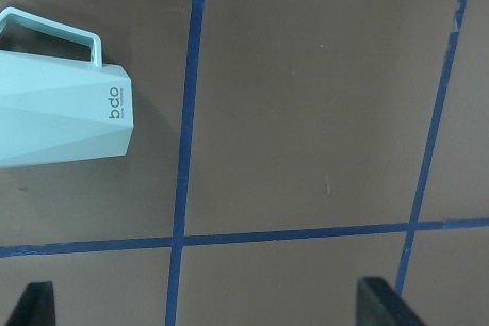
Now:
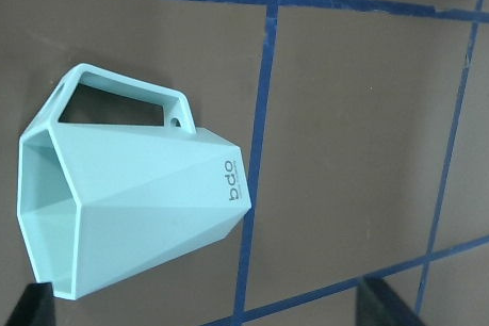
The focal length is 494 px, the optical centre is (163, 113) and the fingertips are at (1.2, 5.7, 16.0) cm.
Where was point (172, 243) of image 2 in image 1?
[52, 143]
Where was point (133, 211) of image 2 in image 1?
[11, 111]
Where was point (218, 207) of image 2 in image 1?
[97, 121]
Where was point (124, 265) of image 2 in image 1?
[6, 152]
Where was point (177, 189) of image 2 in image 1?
[56, 101]
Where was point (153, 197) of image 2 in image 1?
[31, 104]
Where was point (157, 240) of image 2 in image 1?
[36, 137]
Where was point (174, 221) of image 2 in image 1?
[51, 125]
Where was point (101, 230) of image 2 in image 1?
out of view
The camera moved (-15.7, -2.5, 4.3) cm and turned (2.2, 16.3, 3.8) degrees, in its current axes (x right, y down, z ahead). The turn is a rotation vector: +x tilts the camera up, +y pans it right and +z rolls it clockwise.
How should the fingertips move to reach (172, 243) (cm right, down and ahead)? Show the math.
In image 1: (52, 143)
Lens distortion: small
Corrected for the turn = (52, 143) rotated by (-2.2, -16.3, -3.8) degrees = (-108, 180)
Shift in x = -108 - 172 = -280 px
Pixels from centre = -108 - 163 = -271 px
Depth = (focal length · move right - pixels from centre · move ahead) / shift = (494 · (-15.7) - (-271) · 4.3) / (-280) = (-7755.8 - (-1165.3)) / (-280) = -6590.5 / (-280) = 23.5 cm
Right of the camera = (x - centre x) · depth / focal length = (172 - 163) · 23.5 / 494 = 0.4 cm
Down from the camera = (y - centre y) · depth / focal length = (243 - 113) · 23.5 / 494 = 6.2 cm
From the fingertips = (right, down, depth) - fingertips = (0.4, 6.2, 23.5) - (1.2, 5.7, 16.0) = (-0.8, 0.5, 7.5) cm
Between the fingers? no
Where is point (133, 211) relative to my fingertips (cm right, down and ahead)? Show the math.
In image 1: (11, 111)
Lens distortion: small
Corrected for the turn = (11, 111) rotated by (-2.2, -16.3, -3.8) degrees = (-162, 148)
Shift in x = -162 - 133 = -295 px
Pixels from centre = -162 - 163 = -325 px
Depth = (focal length · move right - pixels from centre · move ahead) / shift = (494 · (-15.7) - (-325) · 4.3) / (-295) = (-7755.8 - (-1397.5)) / (-295) = -6358.3 / (-295) = 21.6 cm
Right of the camera = (x - centre x) · depth / focal length = (133 - 163) · 21.6 / 494 = -1.3 cm
Down from the camera = (y - centre y) · depth / focal length = (211 - 113) · 21.6 / 494 = 4.3 cm
From the fingertips = (right, down, depth) - fingertips = (-1.3, 4.3, 21.6) - (1.2, 5.7, 16.0) = (-2.5, -1.4, 5.6) cm
Between the fingers? no
